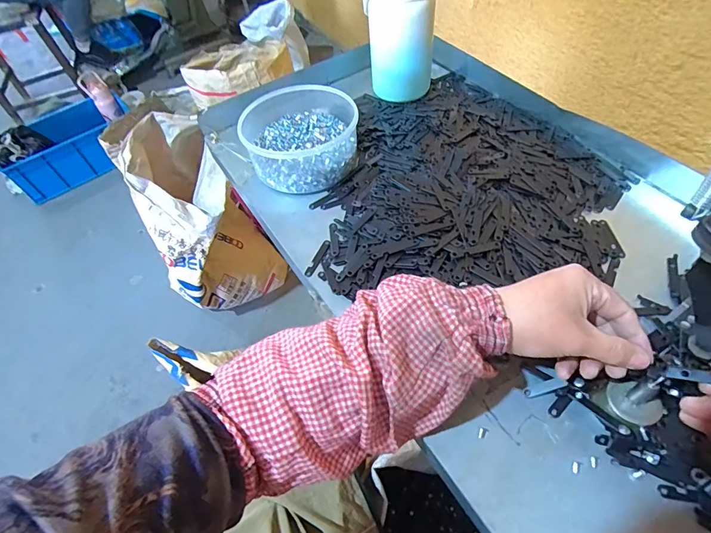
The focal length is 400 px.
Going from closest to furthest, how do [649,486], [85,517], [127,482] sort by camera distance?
[85,517], [127,482], [649,486]

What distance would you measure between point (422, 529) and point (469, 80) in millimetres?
776

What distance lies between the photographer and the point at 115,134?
1370 mm

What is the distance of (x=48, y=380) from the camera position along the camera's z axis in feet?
4.44

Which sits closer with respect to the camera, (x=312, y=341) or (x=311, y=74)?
(x=312, y=341)

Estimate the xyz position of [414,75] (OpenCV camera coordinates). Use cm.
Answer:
(8.7, -28.3, 59.1)

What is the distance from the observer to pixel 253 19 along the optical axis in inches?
86.61

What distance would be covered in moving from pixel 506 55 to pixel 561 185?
1.22 m

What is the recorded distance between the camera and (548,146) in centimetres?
50.7

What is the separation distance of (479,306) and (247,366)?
0.18 meters

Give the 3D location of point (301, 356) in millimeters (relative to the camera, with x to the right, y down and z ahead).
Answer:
(-41, 69, 306)

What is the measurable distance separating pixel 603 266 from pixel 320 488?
451mm

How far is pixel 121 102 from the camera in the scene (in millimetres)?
2249

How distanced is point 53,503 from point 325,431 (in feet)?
0.52

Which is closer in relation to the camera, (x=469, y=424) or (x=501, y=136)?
(x=469, y=424)

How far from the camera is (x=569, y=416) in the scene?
0.33m

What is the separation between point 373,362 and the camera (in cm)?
29.5

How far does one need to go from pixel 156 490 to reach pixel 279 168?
371 millimetres

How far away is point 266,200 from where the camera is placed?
0.51m

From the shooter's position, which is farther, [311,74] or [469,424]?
[311,74]

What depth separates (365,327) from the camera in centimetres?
30.5

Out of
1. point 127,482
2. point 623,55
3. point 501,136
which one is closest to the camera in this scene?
point 127,482

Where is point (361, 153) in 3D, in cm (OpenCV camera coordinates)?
(0.9, -15.8, 55.7)
